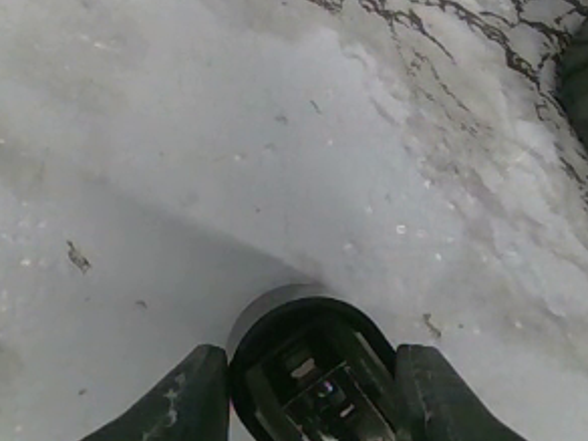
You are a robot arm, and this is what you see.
Q: Under 70 millimeters from the camera, the point at (240, 105)? (yes/no)
A: no
Q: Estimate how far from the lens the point at (518, 248) is.
A: The camera depth at the point at (518, 248) is 174 millimeters.
Q: Let me check the distance from the point at (446, 125) to the point at (446, 184).
A: Straight-line distance, the point at (446, 125) to the point at (446, 184): 11 millimeters.
Q: What depth would a depth sensor at the camera report for the point at (425, 216)?
A: From the viewpoint of this photo, the point at (425, 216) is 170 millimeters away.
Q: At what distance from the camera does the point at (405, 186) appear?
A: The distance from the camera to the point at (405, 186) is 168 millimeters.
Q: What distance separates the point at (446, 184) from the camera?
A: In this image, the depth of the point at (446, 184) is roughly 169 millimeters.
Q: What's the camera depth reading for the point at (299, 214)?
A: Seen from the camera, the point at (299, 214) lies at a depth of 166 millimeters.
